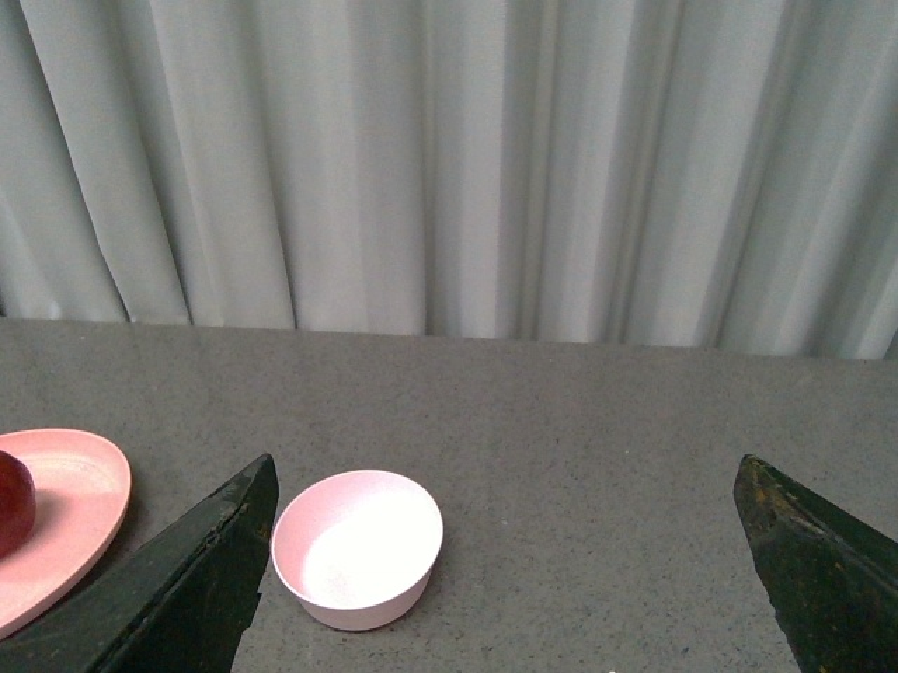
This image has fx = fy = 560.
the bowl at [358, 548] sideways distance from gripper	Left 8.1 cm
the bowl along-axis offset from the fingertips	22.4 cm
